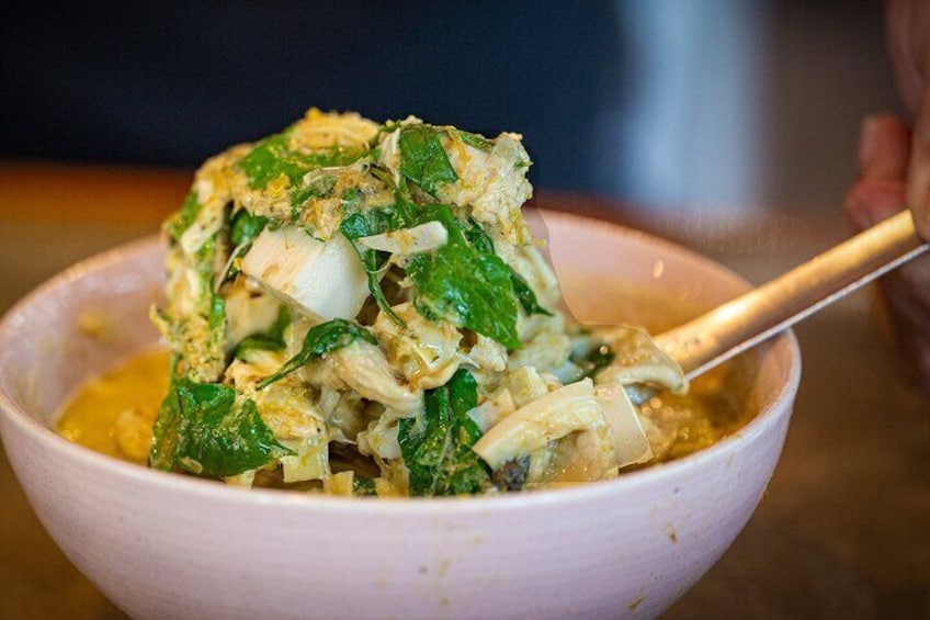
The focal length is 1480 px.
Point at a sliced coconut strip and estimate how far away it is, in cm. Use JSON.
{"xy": [308, 272], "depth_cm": 31.7}
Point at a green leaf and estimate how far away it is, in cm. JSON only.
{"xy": [464, 283], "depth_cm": 31.5}
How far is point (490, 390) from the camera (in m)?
0.33
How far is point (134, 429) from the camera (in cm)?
37.3
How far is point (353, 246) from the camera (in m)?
0.32
